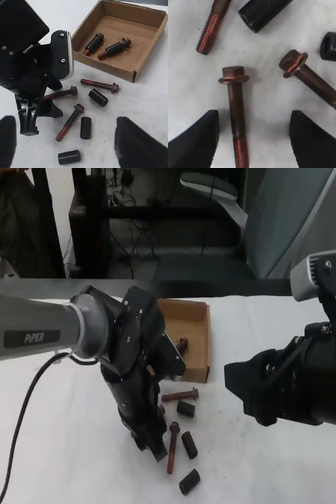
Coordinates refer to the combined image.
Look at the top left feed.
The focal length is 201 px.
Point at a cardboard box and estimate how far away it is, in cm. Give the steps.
Position in the image: (129, 31)
Endpoints: (83, 21), (153, 49)
Size in pixels = √((153 − 83)² + (49 − 21)²) = 75 px
Real size ≈ 15.6 cm
Distance = focal length × real size / size in pixels = 201 × 15.6 / 75 = 41.8 cm
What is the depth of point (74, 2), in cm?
53.6
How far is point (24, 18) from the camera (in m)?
0.216
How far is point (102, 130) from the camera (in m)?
0.341
